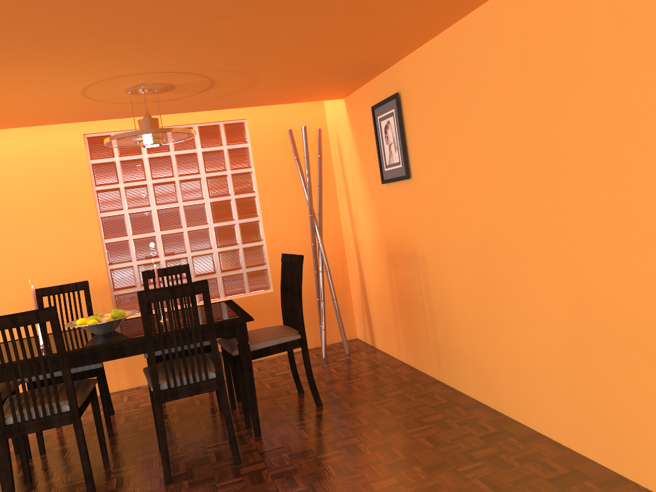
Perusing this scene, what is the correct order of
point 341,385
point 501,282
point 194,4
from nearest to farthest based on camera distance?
point 194,4 → point 501,282 → point 341,385

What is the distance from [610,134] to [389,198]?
170 centimetres

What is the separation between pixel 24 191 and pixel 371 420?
8.55 feet

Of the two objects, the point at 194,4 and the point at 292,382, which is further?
the point at 292,382

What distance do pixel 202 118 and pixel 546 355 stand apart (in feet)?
9.09

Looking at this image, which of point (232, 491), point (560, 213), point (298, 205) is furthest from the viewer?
point (298, 205)

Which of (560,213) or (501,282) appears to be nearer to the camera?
(560,213)

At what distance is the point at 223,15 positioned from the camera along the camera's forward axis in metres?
1.92

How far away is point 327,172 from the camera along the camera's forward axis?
4.20m

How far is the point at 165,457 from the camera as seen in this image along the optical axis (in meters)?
2.33

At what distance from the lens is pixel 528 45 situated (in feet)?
6.55

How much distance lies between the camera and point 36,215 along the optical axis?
11.9 ft

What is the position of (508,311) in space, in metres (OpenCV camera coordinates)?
(0.75, 0.27, 2.37)

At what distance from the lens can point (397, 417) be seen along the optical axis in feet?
8.76

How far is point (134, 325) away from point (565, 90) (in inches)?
87.0

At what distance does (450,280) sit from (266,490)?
1.30 metres

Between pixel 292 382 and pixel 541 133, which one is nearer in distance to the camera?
pixel 541 133

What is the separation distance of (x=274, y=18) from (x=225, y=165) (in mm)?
2055

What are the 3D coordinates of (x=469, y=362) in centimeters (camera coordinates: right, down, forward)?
(68, 57, 275)

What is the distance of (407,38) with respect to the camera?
8.29 feet

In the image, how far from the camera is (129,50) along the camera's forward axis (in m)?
2.15

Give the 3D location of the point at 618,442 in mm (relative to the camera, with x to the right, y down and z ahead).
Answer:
(966, 653, 1888)

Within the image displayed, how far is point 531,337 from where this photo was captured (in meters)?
2.25
